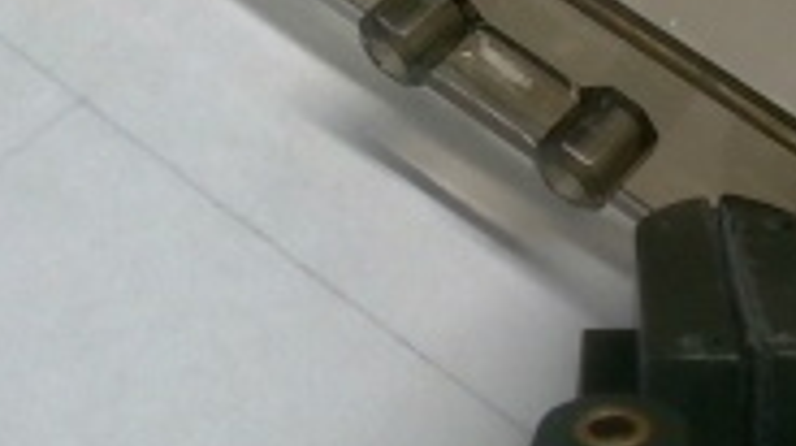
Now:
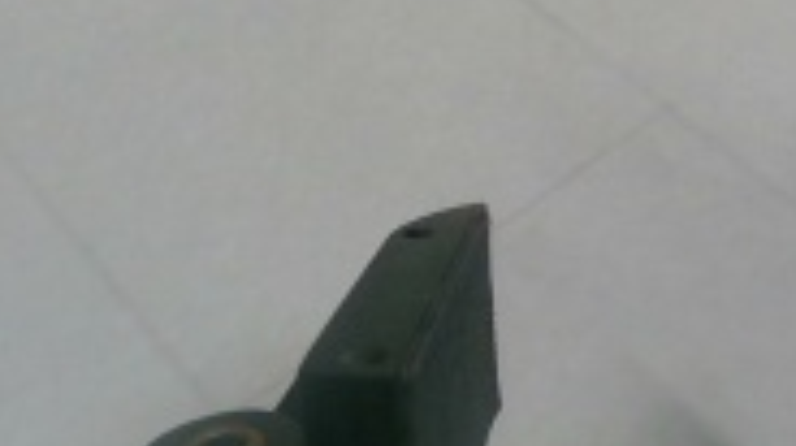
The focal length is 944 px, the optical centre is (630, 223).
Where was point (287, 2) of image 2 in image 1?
out of view
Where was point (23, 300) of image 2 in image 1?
out of view
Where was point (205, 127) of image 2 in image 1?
out of view
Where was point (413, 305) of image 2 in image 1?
on the gripper
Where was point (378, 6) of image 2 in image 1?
out of view
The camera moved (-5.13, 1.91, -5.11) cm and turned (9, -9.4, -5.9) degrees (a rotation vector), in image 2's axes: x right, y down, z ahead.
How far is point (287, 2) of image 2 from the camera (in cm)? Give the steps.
Match in image 1: out of view, so can't triangulate
Depth ≈ 18.2 cm
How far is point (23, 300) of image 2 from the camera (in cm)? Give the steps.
Match in image 1: out of view, so can't triangulate
Depth ≈ 13.8 cm
